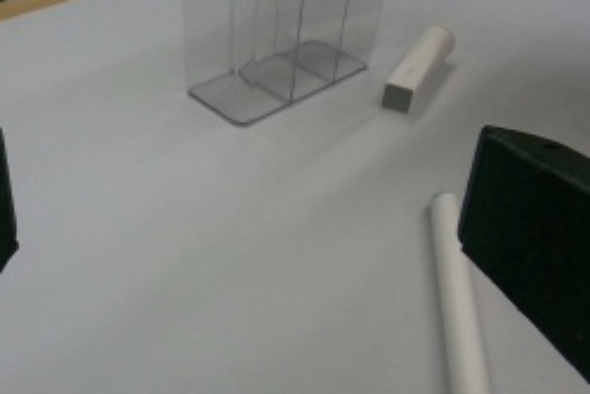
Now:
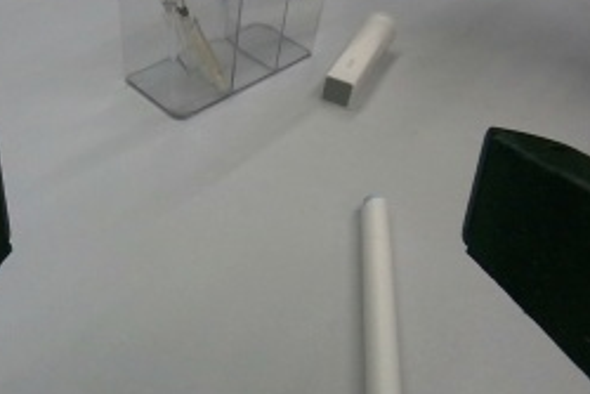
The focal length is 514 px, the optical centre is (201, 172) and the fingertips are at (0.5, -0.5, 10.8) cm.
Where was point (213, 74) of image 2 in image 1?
[273, 85]
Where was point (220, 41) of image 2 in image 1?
[279, 56]
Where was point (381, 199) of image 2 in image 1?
[451, 195]
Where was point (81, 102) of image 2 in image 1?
[145, 114]
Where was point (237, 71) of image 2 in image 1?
[296, 84]
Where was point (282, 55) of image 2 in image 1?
[339, 68]
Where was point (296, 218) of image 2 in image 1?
[363, 215]
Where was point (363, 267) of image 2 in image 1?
[437, 260]
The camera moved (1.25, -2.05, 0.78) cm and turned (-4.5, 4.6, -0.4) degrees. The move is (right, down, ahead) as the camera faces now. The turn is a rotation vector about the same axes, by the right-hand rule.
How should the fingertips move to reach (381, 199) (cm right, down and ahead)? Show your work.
Same point in image 1: (451, 195)
Lens distortion: small
Corrected for the turn = (451, 195) rotated by (4.5, -4.6, 0.4) degrees = (402, 156)
Parallax in y = 156 − 199 = -43 px
Pixels from centre = 156 − 172 = -16 px
Depth = (focal length × move down − pixels from centre × move ahead) ÷ parallax = (514 × (-2.05) − (-16) × 0.78) ÷ (-43) = (-1053.7 − (-12.48)) ÷ (-43) = -1041.22 ÷ (-43) = 24.2 cm
Right of the camera = (x − centre x) × depth ÷ focal length = (381 − 201) × 24.2 ÷ 514 = 8.5 cm
Down from the camera = (y − centre y) × depth ÷ focal length = (199 − 172) × 24.2 ÷ 514 = 1.3 cm
From the fingertips = (right, down, depth) − fingertips = (8.5, 1.3, 24.2) − (0.5, -0.5, 10.8) = (8.0, 1.8, 13.4) cm
Between the fingers? no
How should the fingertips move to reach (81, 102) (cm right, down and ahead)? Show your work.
Same point in image 1: (145, 114)
Lens distortion: small
Corrected for the turn = (145, 114) rotated by (4.5, -4.6, 0.4) degrees = (102, 71)
Parallax in y = 71 − 102 = -31 px
Pixels from centre = 71 − 172 = -101 px
Depth = (focal length × move down − pixels from centre × move ahead) ÷ parallax = (514 × (-2.05) − (-101) × 0.78) ÷ (-31) = (-1053.7 − (-78.78)) ÷ (-31) = -974.92 ÷ (-31) = 31.4 cm
Right of the camera = (x − centre x) × depth ÷ focal length = (81 − 201) × 31.4 ÷ 514 = -7.3 cm
Down from the camera = (y − centre y) × depth ÷ focal length = (102 − 172) × 31.4 ÷ 514 = -4.3 cm
From the fingertips = (right, down, depth) − fingertips = (-7.3, -4.3, 31.4) − (0.5, -0.5, 10.8) = (-7.8, -3.8, 20.6) cm
Between the fingers? no
